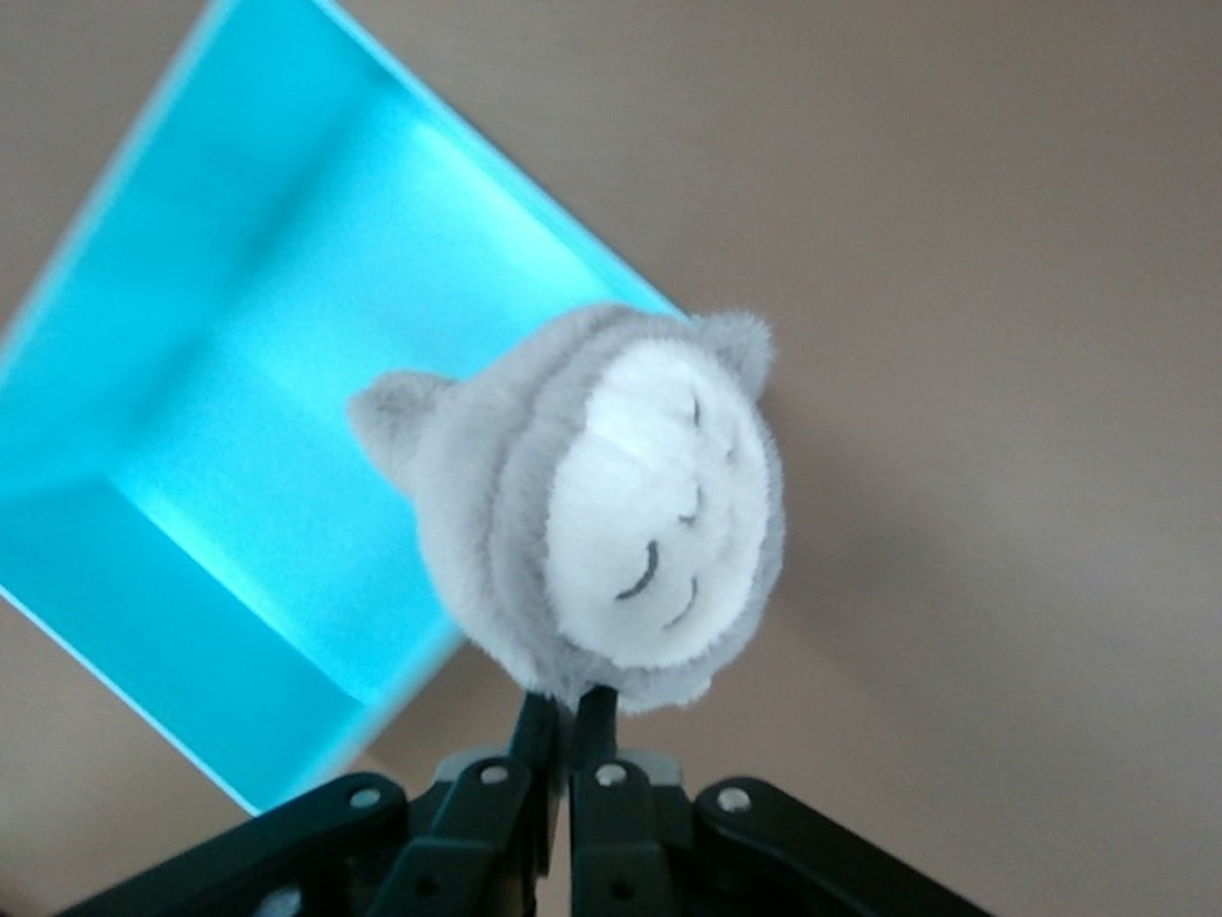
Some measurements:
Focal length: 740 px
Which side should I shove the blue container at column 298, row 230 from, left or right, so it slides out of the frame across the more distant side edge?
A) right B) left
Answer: B) left
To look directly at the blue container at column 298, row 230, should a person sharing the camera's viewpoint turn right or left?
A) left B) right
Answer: A) left
